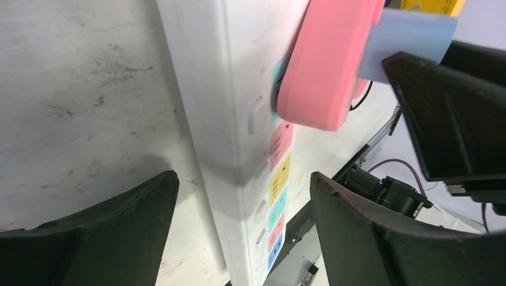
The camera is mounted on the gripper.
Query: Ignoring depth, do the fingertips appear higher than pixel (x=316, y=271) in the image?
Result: yes
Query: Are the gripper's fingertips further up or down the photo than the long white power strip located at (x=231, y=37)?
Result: down
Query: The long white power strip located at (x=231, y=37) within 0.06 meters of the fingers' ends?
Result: no
